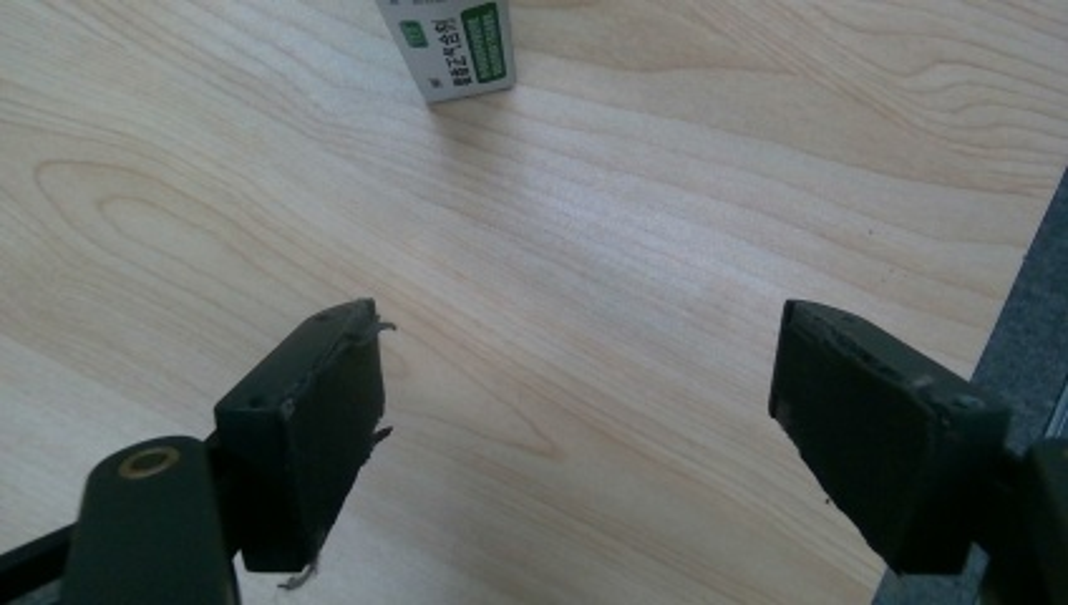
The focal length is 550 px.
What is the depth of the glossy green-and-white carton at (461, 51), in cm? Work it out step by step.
Real size ≈ 2.8 cm
Endpoints: (401, 51), (512, 51)
Apparent size = 512 - 401 = 111 px
Distance from the camera = focal length * real size / apparent size = 550 * 2.8 / 111 = 13.9 cm
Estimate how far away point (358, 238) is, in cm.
16.1
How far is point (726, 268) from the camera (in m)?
0.16
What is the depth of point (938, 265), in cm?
16.4
